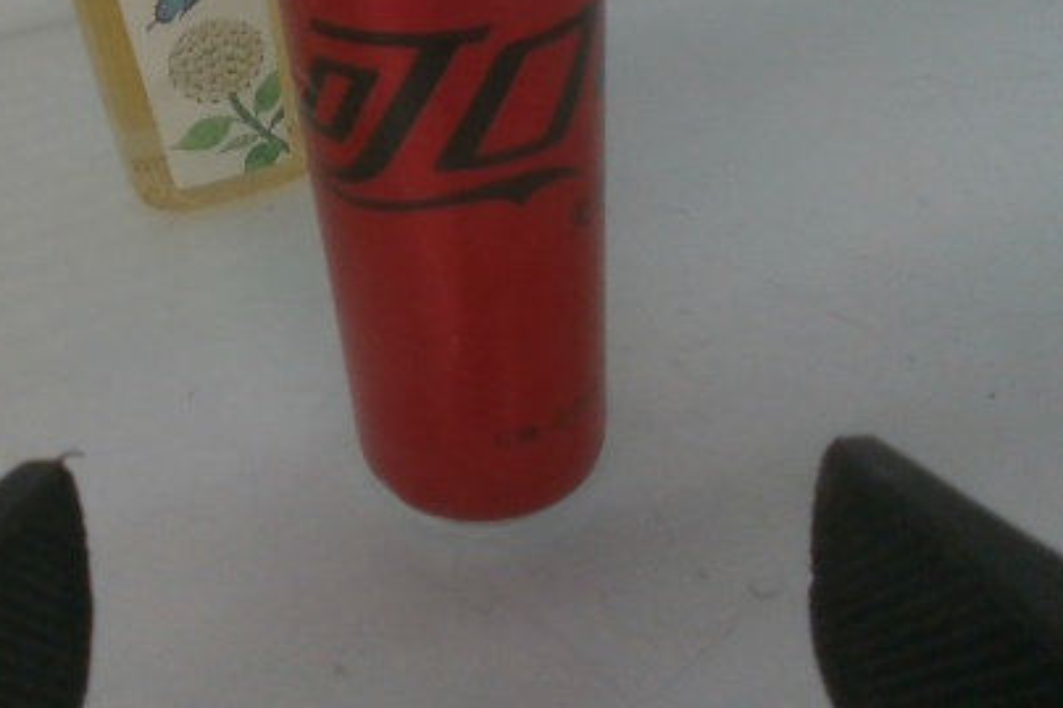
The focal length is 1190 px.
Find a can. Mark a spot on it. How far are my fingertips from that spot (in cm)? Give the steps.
Where the fingertips would meet: pixel (446, 545), depth ≈ 11.9 cm
Can: pixel (459, 132), depth ≈ 19.4 cm
Forward = object depth − fingertip depth = 19.4 − 11.9 = 7.5 cm
Right of the fingertips ≈ 0.5 cm
Down from the fingertips ≈ -4.8 cm
Total distance = √(forward² + right² + down²) = √(7.5² + 0.5² + (-4.8)²) = 8.9 cm
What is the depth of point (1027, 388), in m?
0.271
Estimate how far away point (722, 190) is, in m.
0.347
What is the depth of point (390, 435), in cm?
25.0
